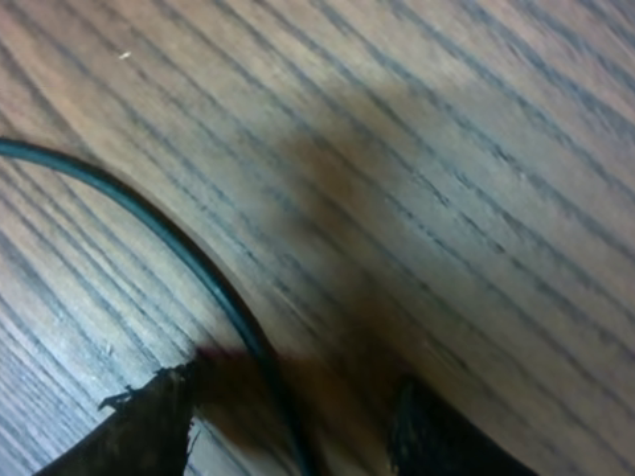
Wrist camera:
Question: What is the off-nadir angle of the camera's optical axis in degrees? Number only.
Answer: 6

